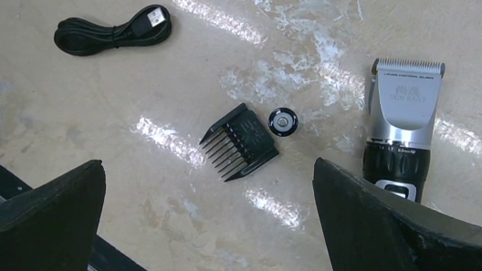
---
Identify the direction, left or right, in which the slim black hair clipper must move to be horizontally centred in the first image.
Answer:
left
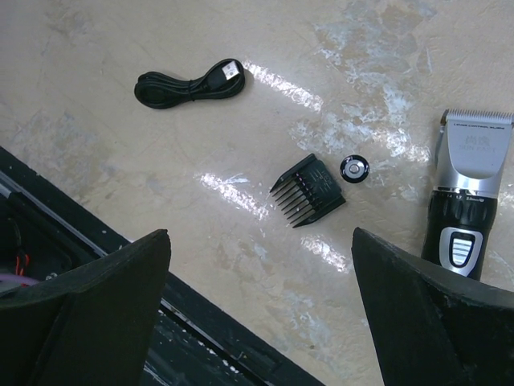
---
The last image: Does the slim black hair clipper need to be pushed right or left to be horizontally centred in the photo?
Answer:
left
